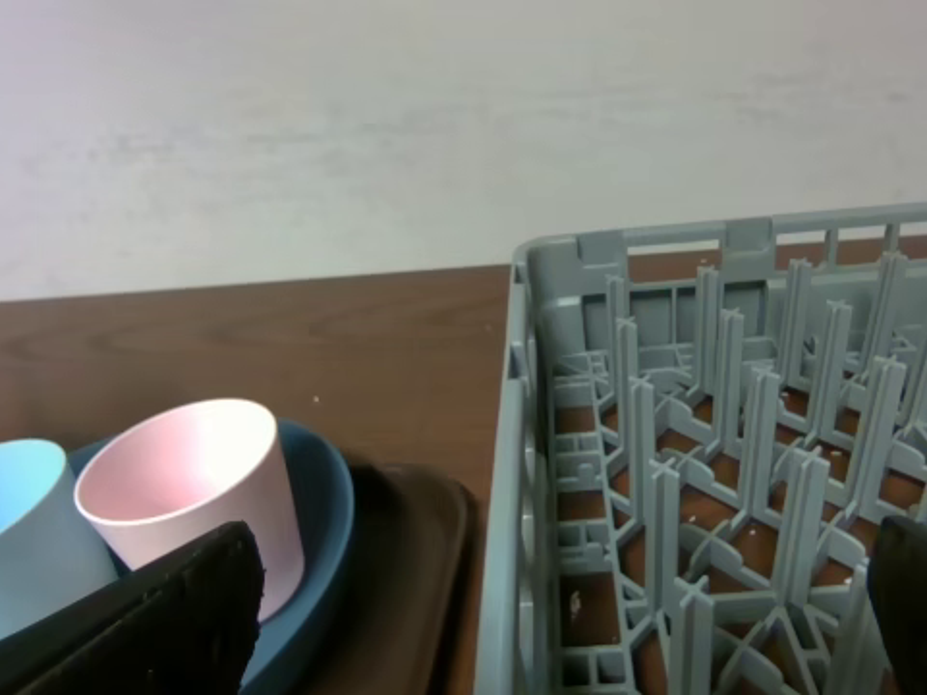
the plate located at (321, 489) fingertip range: 9.8 in
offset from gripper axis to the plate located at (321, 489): 4.5 in left, then 4.9 in down
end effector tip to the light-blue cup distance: 9.5 in
